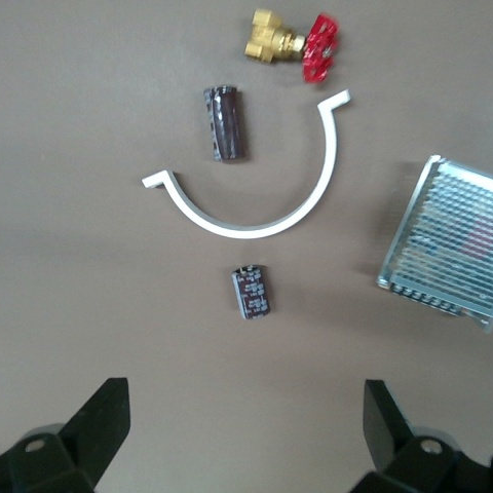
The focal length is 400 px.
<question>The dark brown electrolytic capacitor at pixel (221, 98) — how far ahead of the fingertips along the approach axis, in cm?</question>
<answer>18.9 cm in the pointing direction.</answer>
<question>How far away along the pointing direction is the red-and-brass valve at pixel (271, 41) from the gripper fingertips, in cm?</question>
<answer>Looks like 18.1 cm.</answer>
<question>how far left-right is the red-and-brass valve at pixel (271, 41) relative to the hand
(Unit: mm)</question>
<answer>10 mm to the right or so.</answer>
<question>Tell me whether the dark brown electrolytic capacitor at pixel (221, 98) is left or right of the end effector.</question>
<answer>Left!</answer>
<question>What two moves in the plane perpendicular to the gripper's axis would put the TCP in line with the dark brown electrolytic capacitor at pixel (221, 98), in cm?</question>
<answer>Move 3.3 cm to the left and 17.6 cm up.</answer>
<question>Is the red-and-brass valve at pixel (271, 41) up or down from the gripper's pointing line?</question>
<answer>In the tool frame, the vertical direction toward the red-and-brass valve at pixel (271, 41) is up.</answer>
